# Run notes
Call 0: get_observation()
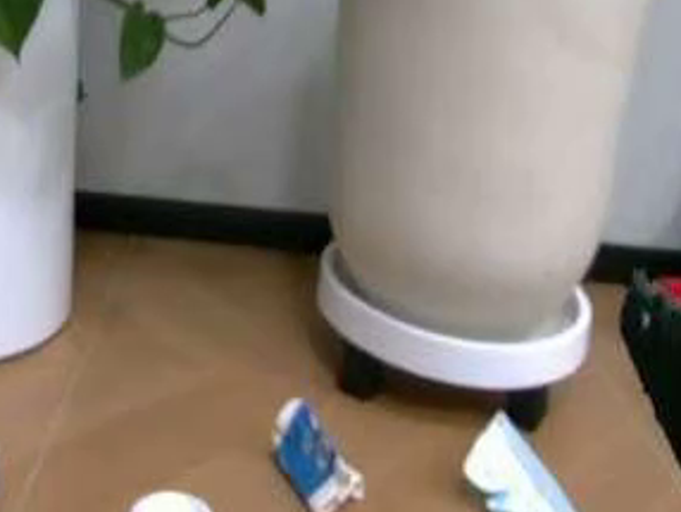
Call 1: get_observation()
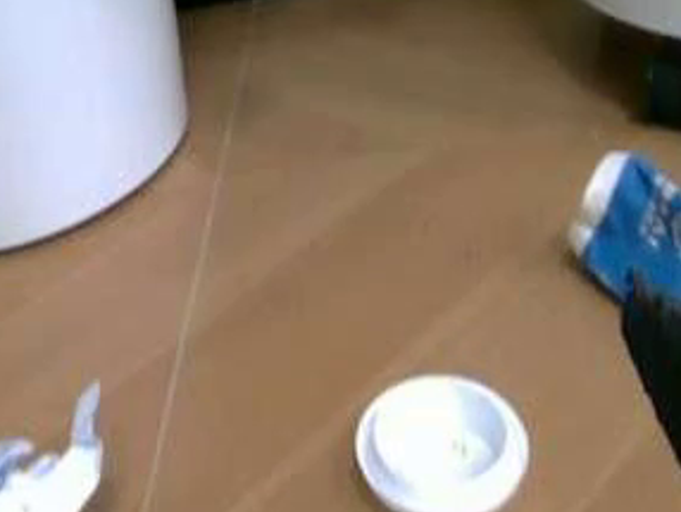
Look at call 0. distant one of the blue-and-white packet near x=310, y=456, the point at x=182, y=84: the point at x=182, y=84
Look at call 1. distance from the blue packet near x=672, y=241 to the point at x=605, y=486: 14.8 centimetres
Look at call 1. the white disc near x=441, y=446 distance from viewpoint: 48.1 centimetres
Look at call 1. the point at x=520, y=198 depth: 68.3 centimetres
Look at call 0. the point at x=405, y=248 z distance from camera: 106.3 centimetres
